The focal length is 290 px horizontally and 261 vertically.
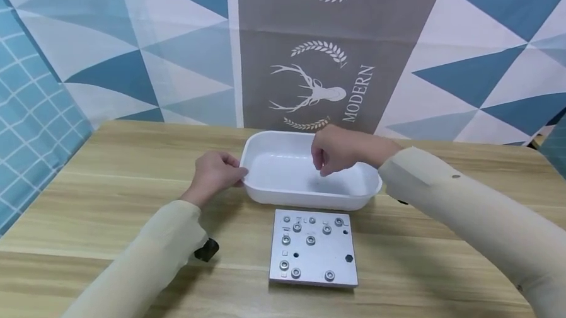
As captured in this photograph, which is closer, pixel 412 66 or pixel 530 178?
pixel 412 66

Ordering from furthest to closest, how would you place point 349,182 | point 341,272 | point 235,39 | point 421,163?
point 349,182 > point 235,39 > point 341,272 > point 421,163

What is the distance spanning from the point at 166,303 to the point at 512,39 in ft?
2.274

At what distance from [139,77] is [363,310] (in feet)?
1.956

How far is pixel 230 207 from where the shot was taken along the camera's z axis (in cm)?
51.5

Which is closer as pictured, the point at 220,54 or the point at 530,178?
the point at 220,54

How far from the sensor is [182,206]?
36.5 centimetres

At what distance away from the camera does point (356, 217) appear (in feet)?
1.685

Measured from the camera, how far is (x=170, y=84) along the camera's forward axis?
0.590 m

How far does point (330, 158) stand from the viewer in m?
0.426

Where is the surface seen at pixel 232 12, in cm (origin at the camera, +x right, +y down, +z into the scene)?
(-8.1, -26.4, 46.3)

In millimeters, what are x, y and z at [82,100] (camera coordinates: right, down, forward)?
(-419, -137, 600)

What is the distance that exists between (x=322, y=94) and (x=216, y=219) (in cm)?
33.4

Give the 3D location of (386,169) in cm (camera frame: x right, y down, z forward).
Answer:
(12.4, 1.4, 35.2)

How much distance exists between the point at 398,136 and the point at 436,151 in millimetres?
87

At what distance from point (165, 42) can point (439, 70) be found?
50.2 centimetres

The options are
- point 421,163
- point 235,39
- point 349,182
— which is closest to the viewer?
point 421,163

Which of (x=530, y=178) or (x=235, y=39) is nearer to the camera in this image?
(x=235, y=39)

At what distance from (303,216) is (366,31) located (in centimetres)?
35.0

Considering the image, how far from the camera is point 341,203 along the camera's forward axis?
508mm

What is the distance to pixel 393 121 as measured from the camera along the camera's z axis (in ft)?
2.081

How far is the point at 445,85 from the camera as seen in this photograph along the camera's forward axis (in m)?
0.551

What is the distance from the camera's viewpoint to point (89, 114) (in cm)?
63.1
